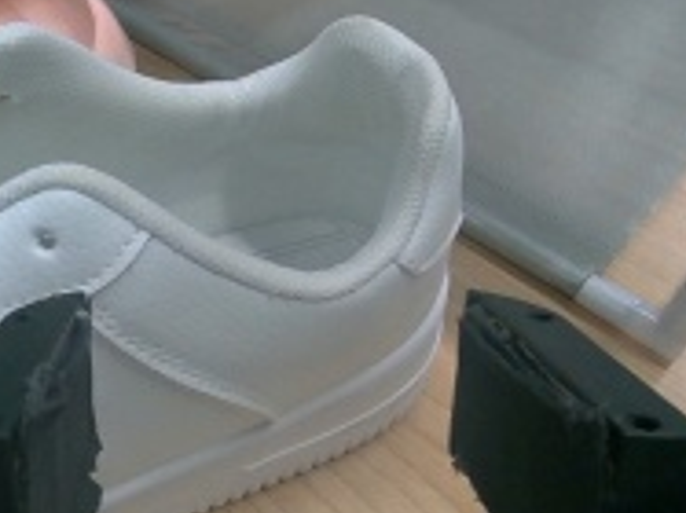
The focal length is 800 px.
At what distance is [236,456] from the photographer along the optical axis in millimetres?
187

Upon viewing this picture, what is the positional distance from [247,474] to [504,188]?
0.533 feet

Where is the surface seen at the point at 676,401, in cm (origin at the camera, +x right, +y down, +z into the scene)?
(10.0, 4.5, 26.0)

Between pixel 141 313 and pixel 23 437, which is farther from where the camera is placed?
pixel 141 313

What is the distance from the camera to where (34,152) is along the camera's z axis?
181 millimetres

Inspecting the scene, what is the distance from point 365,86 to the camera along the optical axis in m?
0.20

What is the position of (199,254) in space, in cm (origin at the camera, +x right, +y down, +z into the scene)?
(-2.7, 0.0, 14.9)

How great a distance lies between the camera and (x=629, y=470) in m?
0.07

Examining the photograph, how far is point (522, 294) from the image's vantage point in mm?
281

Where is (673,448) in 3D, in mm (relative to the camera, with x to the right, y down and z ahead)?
(28, 17, 74)

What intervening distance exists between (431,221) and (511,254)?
112 millimetres

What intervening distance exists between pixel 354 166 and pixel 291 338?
6.8 centimetres

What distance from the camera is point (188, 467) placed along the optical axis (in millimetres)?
179

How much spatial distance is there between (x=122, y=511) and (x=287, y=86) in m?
0.11

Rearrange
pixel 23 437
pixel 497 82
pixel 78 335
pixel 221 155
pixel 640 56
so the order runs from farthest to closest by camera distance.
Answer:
pixel 640 56 > pixel 497 82 > pixel 221 155 > pixel 78 335 > pixel 23 437

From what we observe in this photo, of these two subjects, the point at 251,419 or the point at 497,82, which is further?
the point at 497,82

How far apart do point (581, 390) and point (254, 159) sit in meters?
0.15

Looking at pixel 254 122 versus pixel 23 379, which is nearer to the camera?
pixel 23 379

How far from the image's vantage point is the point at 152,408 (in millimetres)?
160

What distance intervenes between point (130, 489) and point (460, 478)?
0.10 meters

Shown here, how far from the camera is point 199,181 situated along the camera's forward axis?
221mm

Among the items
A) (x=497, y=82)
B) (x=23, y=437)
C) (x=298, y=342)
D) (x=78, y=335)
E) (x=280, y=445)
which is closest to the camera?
(x=23, y=437)

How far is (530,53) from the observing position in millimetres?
380
